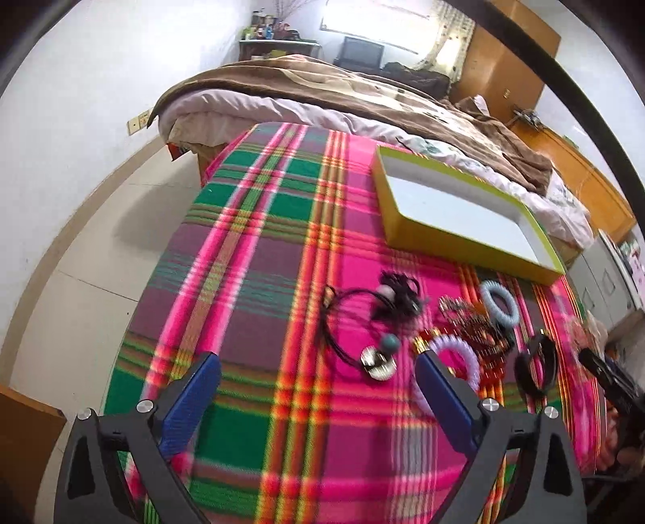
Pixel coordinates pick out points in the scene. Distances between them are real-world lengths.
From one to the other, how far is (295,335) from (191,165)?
4.267 ft

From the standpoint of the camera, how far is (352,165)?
28.3 cm

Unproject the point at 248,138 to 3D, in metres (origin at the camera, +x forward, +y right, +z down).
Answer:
(0.288, -0.097, -0.195)

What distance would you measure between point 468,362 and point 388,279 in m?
0.08

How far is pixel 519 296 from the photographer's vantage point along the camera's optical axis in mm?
211

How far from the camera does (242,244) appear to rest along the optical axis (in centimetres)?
17.9

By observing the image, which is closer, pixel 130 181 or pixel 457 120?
pixel 130 181

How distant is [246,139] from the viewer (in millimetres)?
287

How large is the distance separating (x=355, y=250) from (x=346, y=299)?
0.05 m

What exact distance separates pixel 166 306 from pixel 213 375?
0.07 metres

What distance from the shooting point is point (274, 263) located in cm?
17.4

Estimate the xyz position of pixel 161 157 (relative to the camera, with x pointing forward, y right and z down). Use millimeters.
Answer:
(1101, -930, -732)

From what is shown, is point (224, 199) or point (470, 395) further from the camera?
point (224, 199)

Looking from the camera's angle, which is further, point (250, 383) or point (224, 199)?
point (224, 199)

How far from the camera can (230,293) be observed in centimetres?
15.4

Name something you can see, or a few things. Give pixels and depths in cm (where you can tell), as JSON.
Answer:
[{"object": "black cord necklace", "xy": [363, 322]}, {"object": "table", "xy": [257, 250], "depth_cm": 17.8}, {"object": "yellow box", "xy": [464, 238], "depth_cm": 18.5}, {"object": "lilac tie", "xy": [463, 351]}]

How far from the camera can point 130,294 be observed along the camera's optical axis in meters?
0.63

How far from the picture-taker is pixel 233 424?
10.9 centimetres
